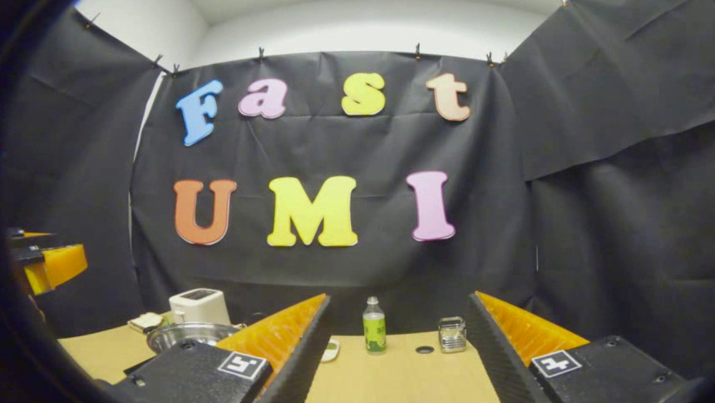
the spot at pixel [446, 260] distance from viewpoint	96.9 centimetres
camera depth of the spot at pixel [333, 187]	108.3 centimetres
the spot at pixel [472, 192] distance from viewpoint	103.1 centimetres
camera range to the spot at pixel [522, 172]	101.3 centimetres
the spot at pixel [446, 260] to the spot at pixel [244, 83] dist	129.2 centimetres
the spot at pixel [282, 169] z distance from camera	108.7 centimetres
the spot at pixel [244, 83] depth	110.9 centimetres
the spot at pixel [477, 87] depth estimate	116.0 centimetres
